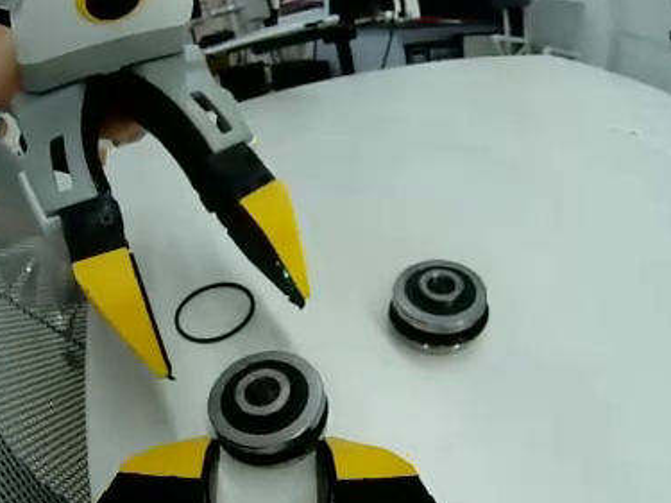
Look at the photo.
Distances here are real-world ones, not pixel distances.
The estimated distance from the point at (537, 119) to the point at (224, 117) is 40.1 centimetres.
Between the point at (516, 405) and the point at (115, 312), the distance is 15.1 centimetres.
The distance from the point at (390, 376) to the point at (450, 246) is 9.5 centimetres.
